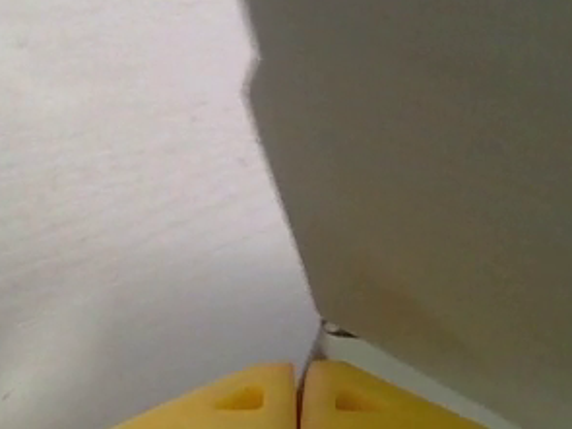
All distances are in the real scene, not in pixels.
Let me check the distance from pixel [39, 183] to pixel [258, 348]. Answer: ~0.066 m
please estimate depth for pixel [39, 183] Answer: Somewhere near 0.102 m.
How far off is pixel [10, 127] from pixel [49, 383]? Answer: ~0.036 m
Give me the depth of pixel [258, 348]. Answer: Looks like 0.154 m.
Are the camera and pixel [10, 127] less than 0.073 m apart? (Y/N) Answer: N
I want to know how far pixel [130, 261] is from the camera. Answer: Close to 0.119 m.
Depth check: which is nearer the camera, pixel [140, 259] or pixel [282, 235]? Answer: It's pixel [140, 259].
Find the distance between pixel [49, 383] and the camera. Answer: Somewhere near 0.107 m.
